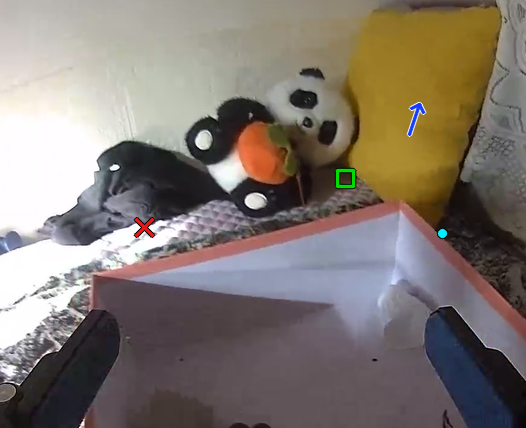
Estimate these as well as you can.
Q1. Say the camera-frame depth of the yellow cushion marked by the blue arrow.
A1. Its depth is about 51.6cm.

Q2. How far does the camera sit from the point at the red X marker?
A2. Close to 65.1cm.

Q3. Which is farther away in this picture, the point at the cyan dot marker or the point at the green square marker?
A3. The point at the green square marker is the more distant one.

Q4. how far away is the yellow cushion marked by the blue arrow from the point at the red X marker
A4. Close to 51.2cm.

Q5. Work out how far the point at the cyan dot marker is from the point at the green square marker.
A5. Around 22.8cm.

